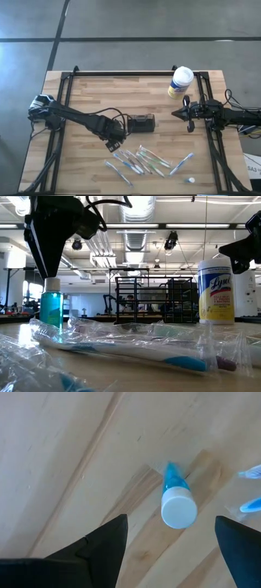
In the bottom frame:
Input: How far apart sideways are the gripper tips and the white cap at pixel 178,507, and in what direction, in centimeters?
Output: 0.4 right
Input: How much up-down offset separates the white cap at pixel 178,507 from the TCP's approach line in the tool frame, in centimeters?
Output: 1.0 up
